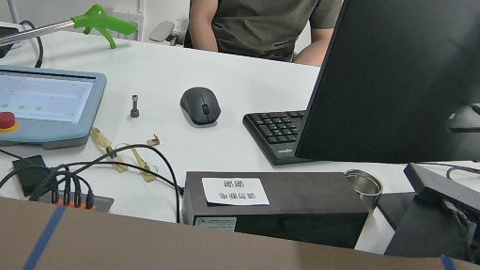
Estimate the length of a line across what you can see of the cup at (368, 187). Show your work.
True span ≈ 5.6 cm
Edges: (357, 170), (378, 202)
Span in the image = √((378 − 357)² + (202 − 170)²) = 38 px
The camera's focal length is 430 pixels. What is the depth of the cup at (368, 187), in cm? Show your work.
Depth = focal length × true span / span in the image = 430 × 5.6 / 38 = 63.4 cm
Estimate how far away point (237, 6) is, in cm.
141.2
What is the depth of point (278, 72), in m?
1.034
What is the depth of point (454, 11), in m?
0.429
